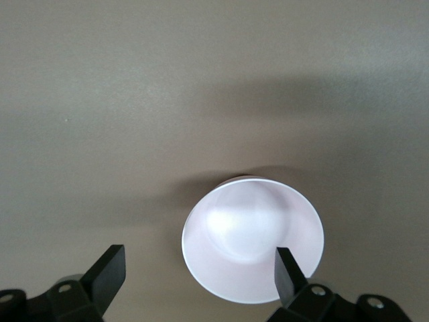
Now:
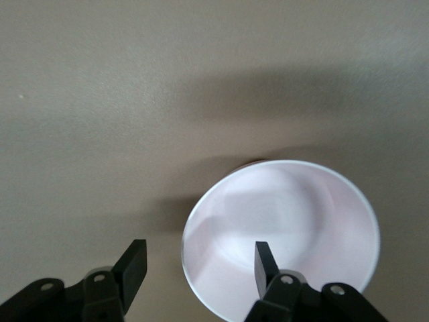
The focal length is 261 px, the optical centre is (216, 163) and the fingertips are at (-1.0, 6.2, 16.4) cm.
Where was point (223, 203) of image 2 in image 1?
[215, 206]
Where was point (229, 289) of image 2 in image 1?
[214, 270]
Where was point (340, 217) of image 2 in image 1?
[301, 223]
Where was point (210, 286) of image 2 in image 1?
[200, 267]
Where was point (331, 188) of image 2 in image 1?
[296, 202]
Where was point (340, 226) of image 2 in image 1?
[301, 229]
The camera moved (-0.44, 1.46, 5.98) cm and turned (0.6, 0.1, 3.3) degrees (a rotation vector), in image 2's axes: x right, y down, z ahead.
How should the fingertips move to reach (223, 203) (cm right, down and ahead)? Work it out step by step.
Match in image 1: (215, 206)
Lens distortion: small
With the camera's turn undone = (215, 206) rotated by (-0.6, -0.1, -3.3) degrees = (217, 209)
Disparity in x = 217 - 223 = -6 px, too small to triangulate
Depth ≈ 19.2 cm
Right of the camera = (x - centre x) × depth / focal length = (223 - 216) × 19.2 / 261 = 0.5 cm
Down from the camera = (y - centre y) × depth / focal length = (203 - 163) × 19.2 / 261 = 2.9 cm
From the fingertips = (right, down, depth) - fingertips = (0.5, 2.9, 19.2) - (-1.0, 6.2, 16.4) = (1.5, -3.3, 2.8) cm
Is that point where the fingertips would close? no
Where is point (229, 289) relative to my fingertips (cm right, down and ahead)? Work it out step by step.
Match in image 1: (214, 270)
Lens distortion: small
With the camera's turn undone = (214, 270) rotated by (-0.6, -0.1, -3.3) degrees = (220, 273)
Disparity in y = 273 - 289 = -16 px
Pixels from centre = 273 - 163 = 110 px
Depth = (focal length × move down - pixels from centre × move ahead) / disparity = (261 × 1.46 - 110 × 5.98) / (-16) = (381.06 - 657.8) / (-16) = -276.74 / (-16) = 17.3 cm
Right of the camera = (x - centre x) × depth / focal length = (229 - 216) × 17.3 / 261 = 0.9 cm
Down from the camera = (y - centre y) × depth / focal length = (289 - 163) × 17.3 / 261 = 8.4 cm
From the fingertips = (right, down, depth) - fingertips = (0.9, 8.4, 17.3) - (-1.0, 6.2, 16.4) = (1.9, 2.2, 0.9) cm
Is that point where the fingertips would close? no
